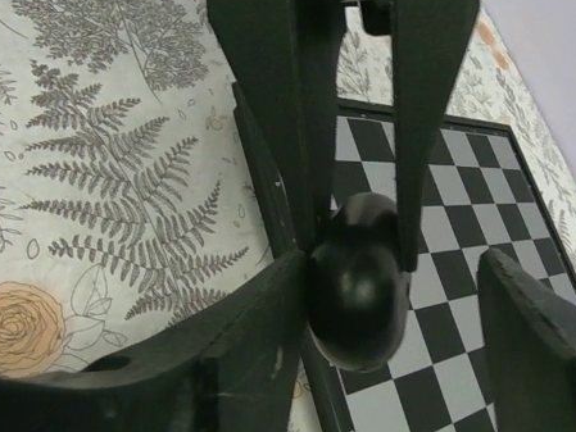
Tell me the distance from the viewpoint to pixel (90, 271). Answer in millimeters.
276 mm

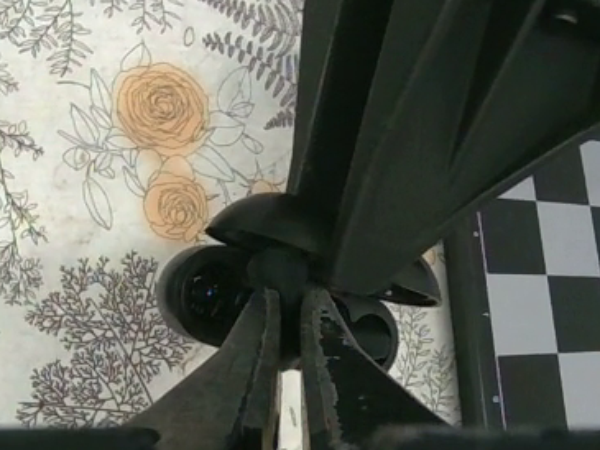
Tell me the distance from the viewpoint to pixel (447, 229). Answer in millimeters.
167 mm

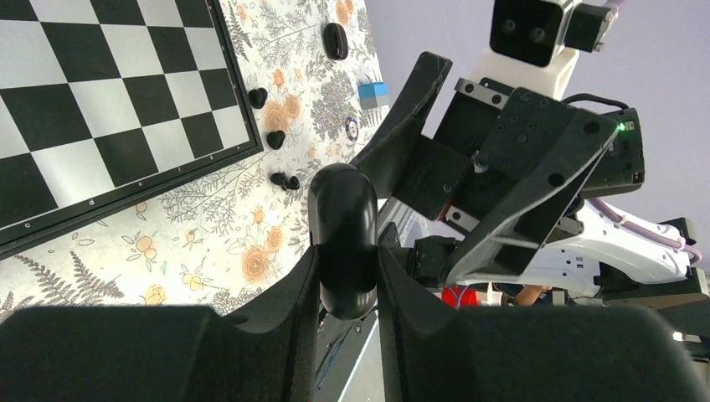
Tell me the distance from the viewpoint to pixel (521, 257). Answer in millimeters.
214 mm

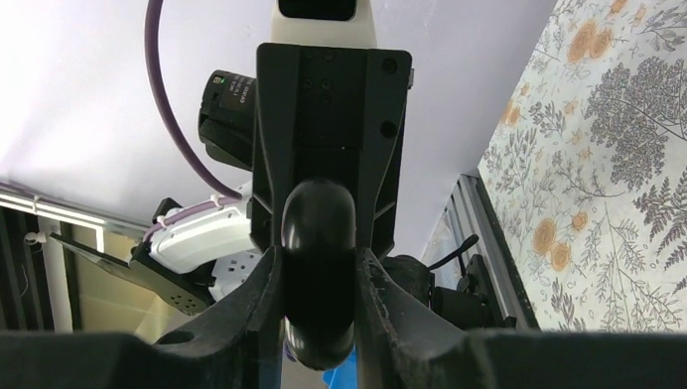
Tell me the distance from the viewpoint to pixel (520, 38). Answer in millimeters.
642 mm

